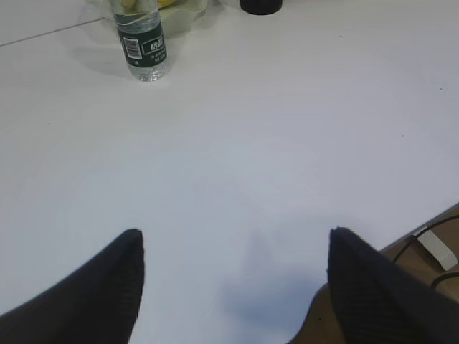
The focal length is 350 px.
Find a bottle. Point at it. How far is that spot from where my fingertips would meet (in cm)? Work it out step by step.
Where the fingertips would meet: at (236, 253), depth: about 12.0 cm
Bottle: at (138, 18), depth: about 45.3 cm
Ahead = object depth - fingertip depth = 45.3 - 12.0 = 33.3 cm
Right of the fingertips: about -11.9 cm
Down from the fingertips: about -21.3 cm
Total distance = sqrt(ahead^2 + right^2 + down^2) = sqrt(33.3^2 + (-11.9)^2 + (-21.3)^2) = 41.3 cm
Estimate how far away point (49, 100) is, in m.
0.501
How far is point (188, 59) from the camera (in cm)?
55.8
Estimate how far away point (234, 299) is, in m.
0.328
